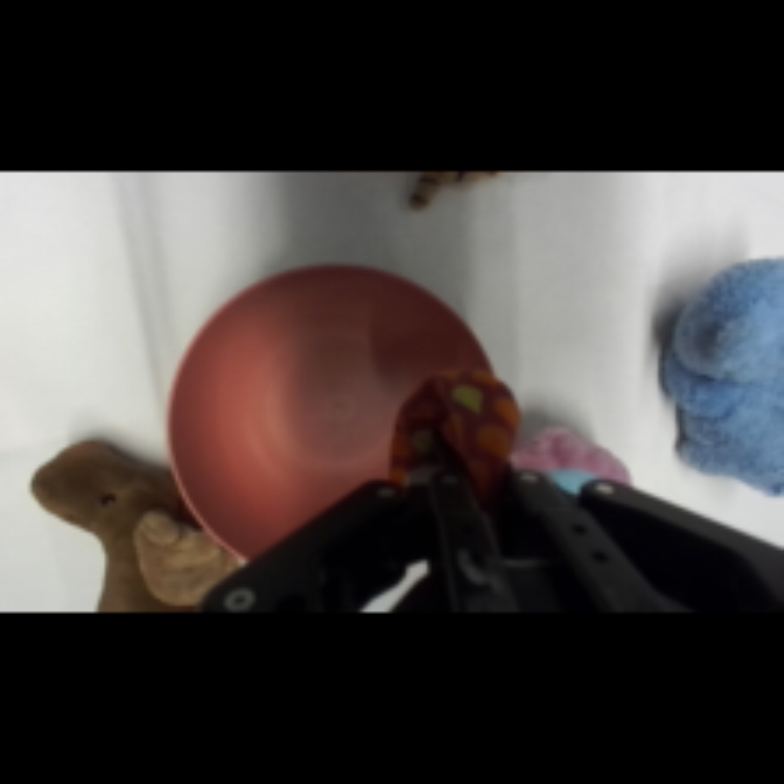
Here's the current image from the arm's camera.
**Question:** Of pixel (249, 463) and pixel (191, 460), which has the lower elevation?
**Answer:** pixel (249, 463)

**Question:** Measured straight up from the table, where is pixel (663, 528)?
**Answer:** 19.1 cm

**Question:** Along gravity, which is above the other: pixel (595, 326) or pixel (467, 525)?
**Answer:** pixel (467, 525)

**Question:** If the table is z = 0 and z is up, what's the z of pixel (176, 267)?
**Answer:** 0.0 cm

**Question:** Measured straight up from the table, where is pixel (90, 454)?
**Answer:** 2.6 cm

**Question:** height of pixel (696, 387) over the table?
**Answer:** 2.9 cm

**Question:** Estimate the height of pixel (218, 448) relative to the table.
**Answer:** 3.4 cm

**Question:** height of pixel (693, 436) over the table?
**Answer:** 1.8 cm

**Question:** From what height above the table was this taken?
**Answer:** 27.5 cm

